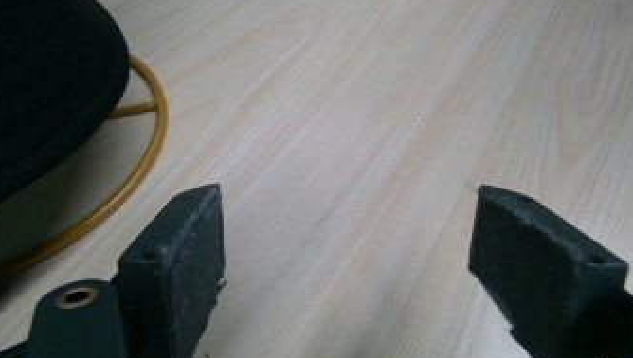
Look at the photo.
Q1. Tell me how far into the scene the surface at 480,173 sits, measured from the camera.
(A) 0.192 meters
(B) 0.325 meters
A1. (A) 0.192 meters

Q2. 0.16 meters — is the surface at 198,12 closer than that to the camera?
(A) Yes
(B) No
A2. (B) No

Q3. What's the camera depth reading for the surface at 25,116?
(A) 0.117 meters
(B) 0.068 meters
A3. (A) 0.117 meters

